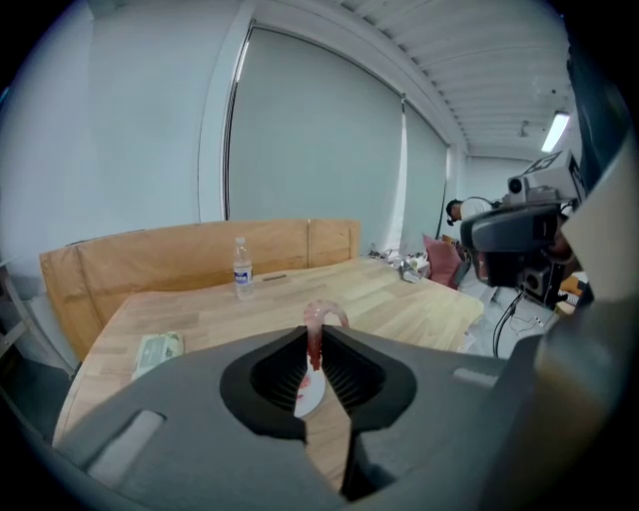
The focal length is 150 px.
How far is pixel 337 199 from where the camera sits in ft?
3.989

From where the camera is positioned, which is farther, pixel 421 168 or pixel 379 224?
pixel 421 168

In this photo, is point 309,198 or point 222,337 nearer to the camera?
point 222,337

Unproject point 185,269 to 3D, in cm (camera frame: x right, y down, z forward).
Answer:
(-61.5, 8.0, 56.6)

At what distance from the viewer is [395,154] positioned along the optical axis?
4.698ft

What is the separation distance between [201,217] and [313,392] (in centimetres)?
78.6

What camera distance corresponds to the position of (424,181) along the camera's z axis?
1.893m

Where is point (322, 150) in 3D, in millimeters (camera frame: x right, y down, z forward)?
(41, -785, 1018)

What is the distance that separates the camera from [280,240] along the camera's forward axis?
78.2 cm

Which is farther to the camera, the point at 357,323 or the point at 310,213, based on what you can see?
the point at 310,213

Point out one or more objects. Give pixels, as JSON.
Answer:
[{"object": "pink shrimp", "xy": [316, 325]}]

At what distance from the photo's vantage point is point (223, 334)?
13.95 inches

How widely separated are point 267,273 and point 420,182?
2.365 m

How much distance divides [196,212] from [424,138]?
2.878 m

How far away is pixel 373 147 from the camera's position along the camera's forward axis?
1250mm

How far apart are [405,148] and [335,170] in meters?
1.176

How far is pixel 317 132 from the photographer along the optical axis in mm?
948

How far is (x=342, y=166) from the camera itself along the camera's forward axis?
1.148 metres
